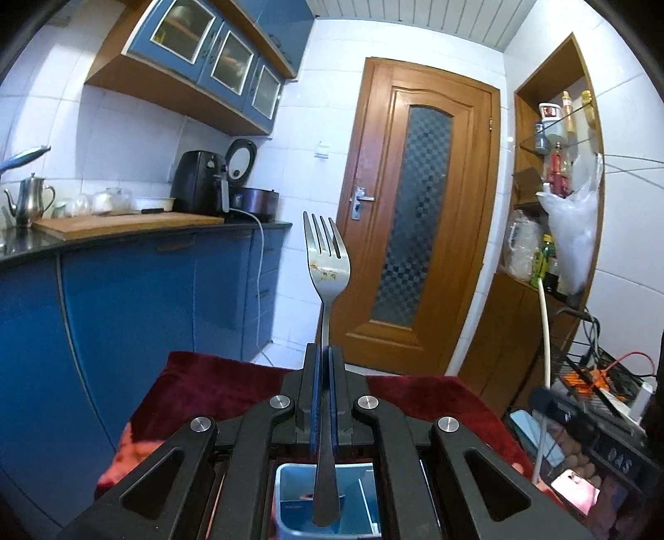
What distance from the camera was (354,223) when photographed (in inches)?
53.49

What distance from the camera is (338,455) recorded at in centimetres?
6.3

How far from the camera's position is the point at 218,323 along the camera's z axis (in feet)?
3.21

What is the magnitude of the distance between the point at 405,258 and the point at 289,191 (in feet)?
2.52

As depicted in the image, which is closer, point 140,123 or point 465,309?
point 140,123

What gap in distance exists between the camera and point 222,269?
926 millimetres

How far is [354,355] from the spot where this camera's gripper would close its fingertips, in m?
1.47

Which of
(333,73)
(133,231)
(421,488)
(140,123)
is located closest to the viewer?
(421,488)

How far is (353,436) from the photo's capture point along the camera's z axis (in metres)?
0.07

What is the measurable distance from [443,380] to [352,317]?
3.335ft

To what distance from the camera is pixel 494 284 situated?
3.668ft

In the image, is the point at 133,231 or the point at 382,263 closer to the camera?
the point at 133,231

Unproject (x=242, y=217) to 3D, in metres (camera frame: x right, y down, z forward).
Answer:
(-0.370, -0.295, 1.069)

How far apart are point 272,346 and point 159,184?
1.20m

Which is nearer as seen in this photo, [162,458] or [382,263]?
[162,458]

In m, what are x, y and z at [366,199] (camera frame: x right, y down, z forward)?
(0.213, -0.450, 1.304)

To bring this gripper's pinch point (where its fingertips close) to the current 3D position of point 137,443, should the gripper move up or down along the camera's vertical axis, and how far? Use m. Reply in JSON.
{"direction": "down", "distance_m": 0.156}

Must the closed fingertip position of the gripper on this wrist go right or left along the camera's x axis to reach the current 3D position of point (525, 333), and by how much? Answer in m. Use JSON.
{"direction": "right", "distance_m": 0.774}

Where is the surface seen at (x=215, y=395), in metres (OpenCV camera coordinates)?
(-0.166, 0.165, 0.331)

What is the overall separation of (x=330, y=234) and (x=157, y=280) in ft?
2.13

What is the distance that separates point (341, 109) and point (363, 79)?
24.9 centimetres

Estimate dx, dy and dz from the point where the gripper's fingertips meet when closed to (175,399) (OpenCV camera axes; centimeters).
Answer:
(-21.7, 13.1, 16.5)

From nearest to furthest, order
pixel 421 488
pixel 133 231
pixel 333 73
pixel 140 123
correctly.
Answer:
pixel 421 488, pixel 133 231, pixel 140 123, pixel 333 73

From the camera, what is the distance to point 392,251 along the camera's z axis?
1.36 meters

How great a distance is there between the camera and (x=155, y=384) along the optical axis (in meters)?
0.31

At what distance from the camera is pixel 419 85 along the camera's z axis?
108.6 cm

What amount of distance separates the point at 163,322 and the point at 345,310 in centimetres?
102.3
